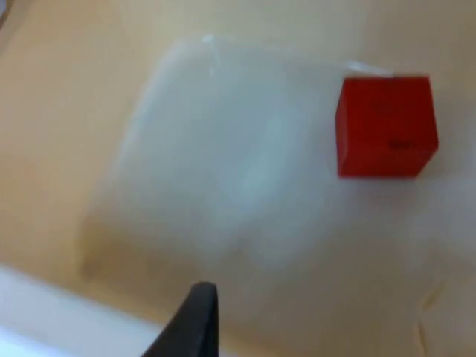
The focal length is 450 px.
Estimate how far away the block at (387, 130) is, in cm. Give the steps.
Physical size ≈ 6.0 cm
Endpoints: (387, 77), (387, 177)
Apparent size = 177 - 77 = 100 px
Depth = focal length · physical size / apparent size = 450 · 6.0 / 100 = 27.0 cm
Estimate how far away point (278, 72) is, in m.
0.322
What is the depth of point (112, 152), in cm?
31.3
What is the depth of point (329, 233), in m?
0.282
